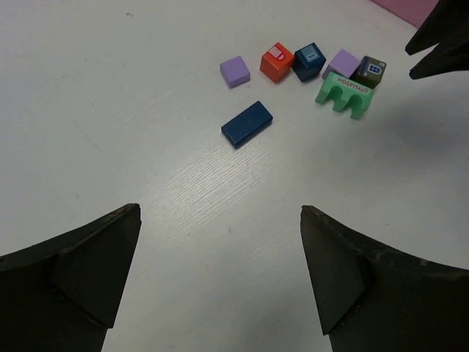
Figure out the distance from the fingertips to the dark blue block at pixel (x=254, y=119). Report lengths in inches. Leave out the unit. 8.9
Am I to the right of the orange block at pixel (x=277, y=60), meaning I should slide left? No.
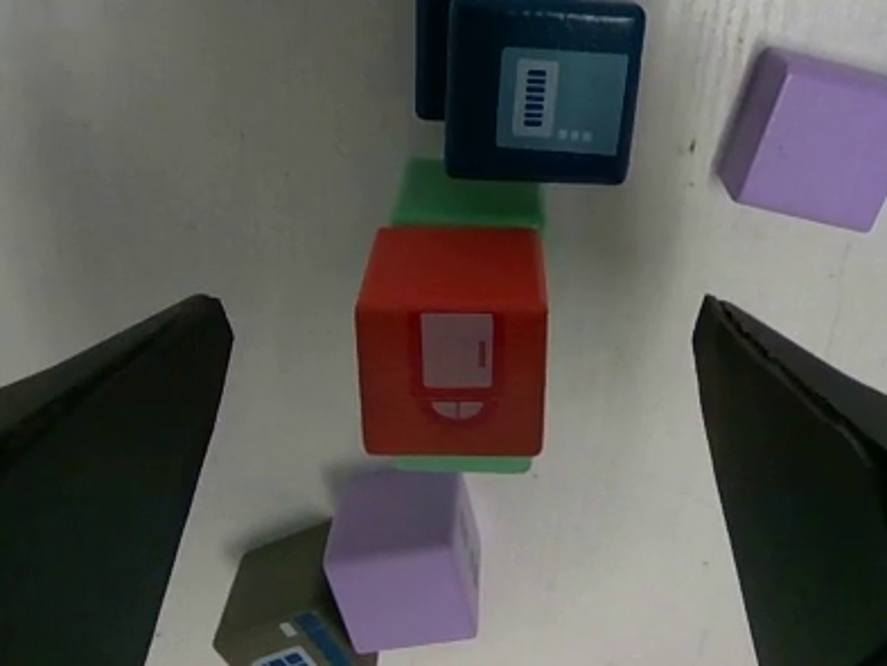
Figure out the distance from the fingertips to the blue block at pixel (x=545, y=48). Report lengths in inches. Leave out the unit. 1.9
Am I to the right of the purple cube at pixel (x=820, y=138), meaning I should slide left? No.
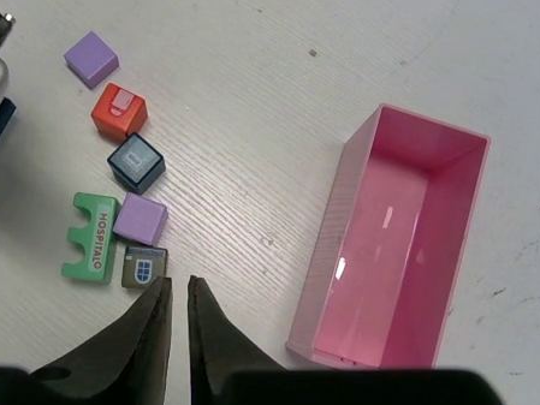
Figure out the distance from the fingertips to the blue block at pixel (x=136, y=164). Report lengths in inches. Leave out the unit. 7.8
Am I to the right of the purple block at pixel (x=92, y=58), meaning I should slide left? Yes.
